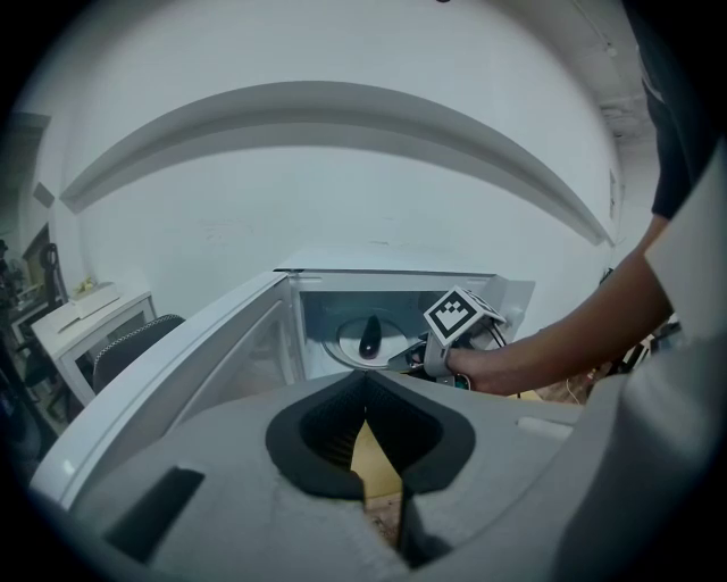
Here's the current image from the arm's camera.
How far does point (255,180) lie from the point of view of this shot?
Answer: ~507mm.
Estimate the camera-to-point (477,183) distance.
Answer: ~628mm.
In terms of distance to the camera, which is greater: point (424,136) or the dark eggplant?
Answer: Point (424,136).
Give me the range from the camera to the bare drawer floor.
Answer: I can't see the bare drawer floor here.
